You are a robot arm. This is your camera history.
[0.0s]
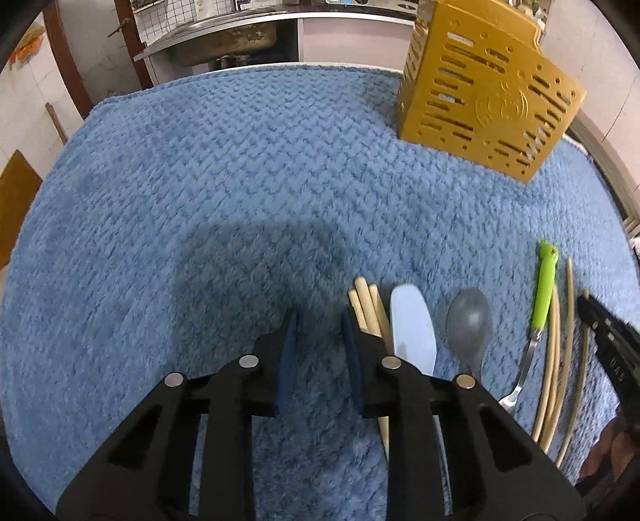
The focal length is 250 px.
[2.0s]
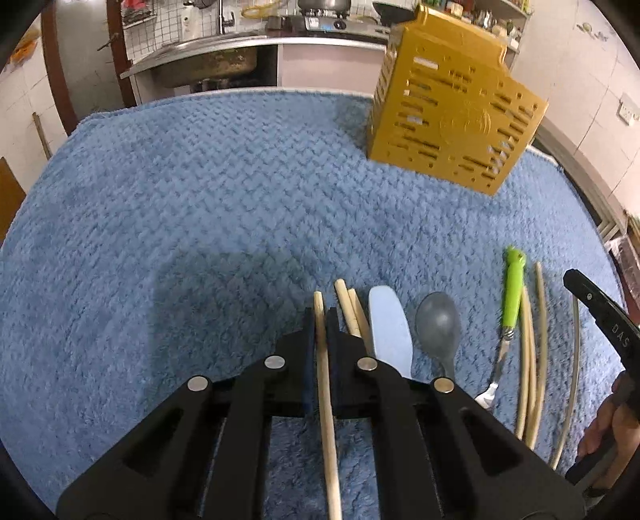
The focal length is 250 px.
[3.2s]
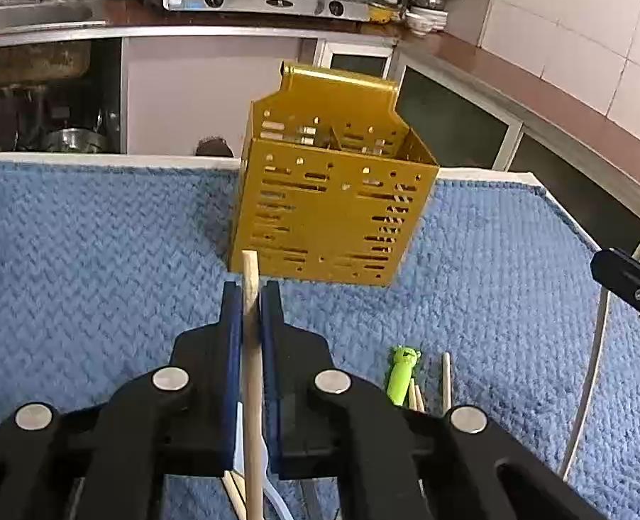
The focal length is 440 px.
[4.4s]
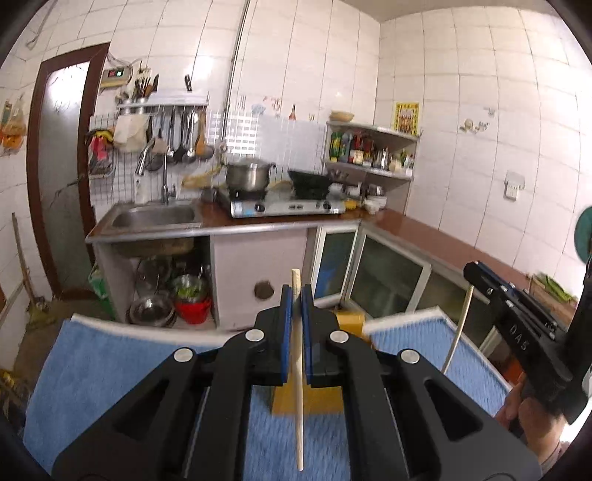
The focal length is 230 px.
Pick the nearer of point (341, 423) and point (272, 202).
point (341, 423)
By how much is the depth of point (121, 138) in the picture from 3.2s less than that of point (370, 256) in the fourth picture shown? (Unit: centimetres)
29.1 cm
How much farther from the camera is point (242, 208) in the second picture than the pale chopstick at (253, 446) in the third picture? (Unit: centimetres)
5.7 cm
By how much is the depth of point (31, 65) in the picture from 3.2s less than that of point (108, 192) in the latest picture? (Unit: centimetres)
25.5 cm
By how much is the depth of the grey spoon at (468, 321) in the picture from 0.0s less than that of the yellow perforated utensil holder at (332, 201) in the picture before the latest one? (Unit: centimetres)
23.0 cm
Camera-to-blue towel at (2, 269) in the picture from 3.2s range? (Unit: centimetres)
29.9 cm
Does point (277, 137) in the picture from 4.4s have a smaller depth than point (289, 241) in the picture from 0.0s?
nope
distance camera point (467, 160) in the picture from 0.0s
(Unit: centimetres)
18.8 cm
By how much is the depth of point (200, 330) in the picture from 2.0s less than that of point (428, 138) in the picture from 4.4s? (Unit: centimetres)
131.8 cm
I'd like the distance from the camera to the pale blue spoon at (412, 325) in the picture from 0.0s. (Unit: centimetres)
11.2 cm
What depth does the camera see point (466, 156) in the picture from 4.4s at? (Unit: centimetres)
119.3 cm
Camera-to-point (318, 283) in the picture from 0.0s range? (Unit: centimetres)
13.4 cm
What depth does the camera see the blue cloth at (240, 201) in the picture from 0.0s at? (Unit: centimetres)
15.7 cm
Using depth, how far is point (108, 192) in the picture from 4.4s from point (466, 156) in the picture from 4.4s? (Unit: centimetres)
242.2 cm
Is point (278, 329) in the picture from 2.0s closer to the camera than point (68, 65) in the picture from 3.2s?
yep
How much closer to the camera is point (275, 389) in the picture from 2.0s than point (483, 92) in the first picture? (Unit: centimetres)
6.1 cm
